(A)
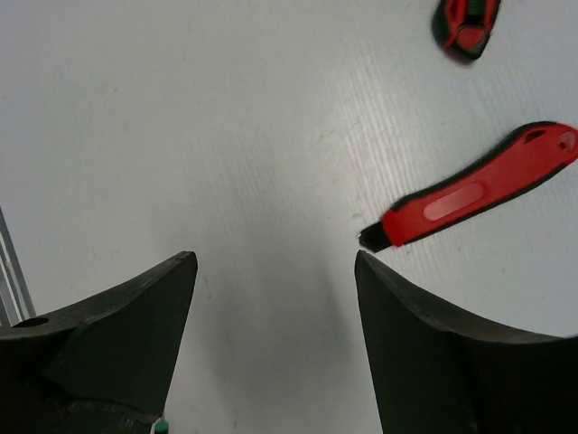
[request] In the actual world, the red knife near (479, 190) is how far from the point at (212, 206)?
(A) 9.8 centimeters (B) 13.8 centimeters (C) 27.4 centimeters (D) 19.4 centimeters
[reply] (D)
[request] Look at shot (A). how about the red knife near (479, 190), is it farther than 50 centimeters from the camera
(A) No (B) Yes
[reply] (A)
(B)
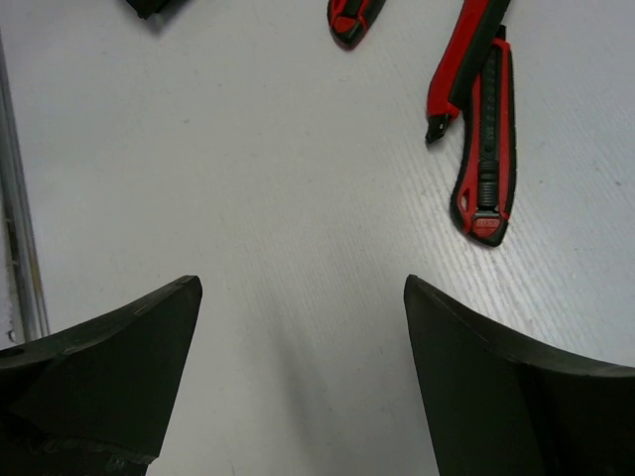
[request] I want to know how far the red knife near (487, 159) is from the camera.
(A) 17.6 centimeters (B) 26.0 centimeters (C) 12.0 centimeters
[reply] (B)
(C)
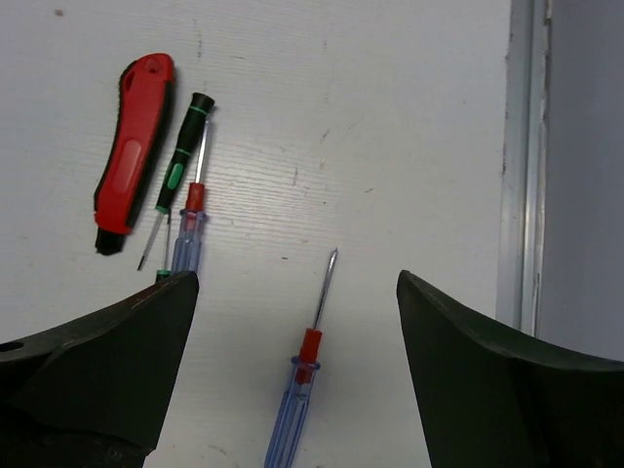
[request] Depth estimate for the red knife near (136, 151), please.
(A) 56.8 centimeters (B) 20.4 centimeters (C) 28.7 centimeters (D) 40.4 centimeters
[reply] (C)
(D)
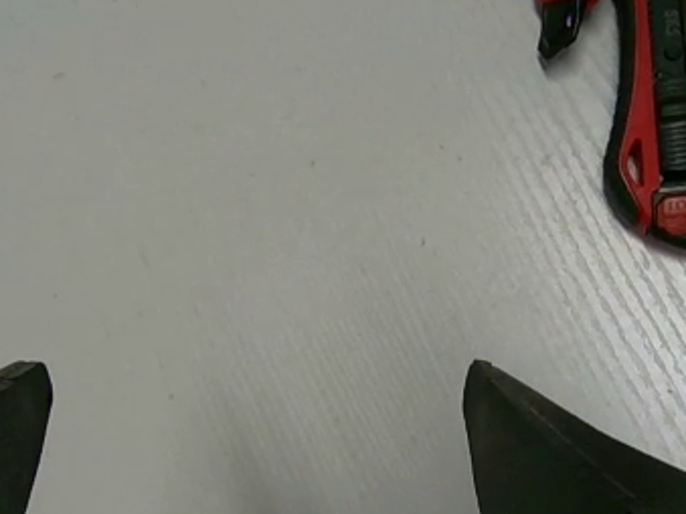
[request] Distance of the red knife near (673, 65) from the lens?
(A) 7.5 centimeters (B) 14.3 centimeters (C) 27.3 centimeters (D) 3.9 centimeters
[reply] (C)
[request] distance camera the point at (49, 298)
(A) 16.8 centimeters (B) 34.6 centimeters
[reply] (B)
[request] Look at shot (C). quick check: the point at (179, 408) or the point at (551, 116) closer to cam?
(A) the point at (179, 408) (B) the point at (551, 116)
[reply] (A)
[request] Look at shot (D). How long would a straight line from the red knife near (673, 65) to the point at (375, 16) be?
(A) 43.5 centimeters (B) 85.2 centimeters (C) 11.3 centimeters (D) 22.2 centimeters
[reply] (C)
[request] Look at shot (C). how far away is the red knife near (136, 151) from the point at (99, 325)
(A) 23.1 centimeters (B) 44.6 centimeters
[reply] (A)
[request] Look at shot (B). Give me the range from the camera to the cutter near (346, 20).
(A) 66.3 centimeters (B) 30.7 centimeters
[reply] (B)
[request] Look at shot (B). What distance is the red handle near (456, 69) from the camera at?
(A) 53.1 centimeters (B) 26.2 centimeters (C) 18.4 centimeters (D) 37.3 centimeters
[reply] (B)
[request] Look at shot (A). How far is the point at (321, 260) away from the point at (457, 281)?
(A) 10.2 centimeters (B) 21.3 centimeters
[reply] (A)
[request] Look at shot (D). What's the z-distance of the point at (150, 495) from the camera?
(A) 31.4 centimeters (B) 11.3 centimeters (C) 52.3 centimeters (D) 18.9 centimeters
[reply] (A)
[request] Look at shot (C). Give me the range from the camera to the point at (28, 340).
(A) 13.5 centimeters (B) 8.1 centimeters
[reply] (B)
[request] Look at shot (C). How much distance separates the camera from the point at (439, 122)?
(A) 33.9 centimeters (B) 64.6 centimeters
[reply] (A)
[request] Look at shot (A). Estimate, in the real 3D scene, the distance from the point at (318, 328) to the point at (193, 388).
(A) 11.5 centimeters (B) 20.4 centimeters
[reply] (A)
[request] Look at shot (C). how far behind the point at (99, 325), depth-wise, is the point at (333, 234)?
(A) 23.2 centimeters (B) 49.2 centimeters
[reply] (A)
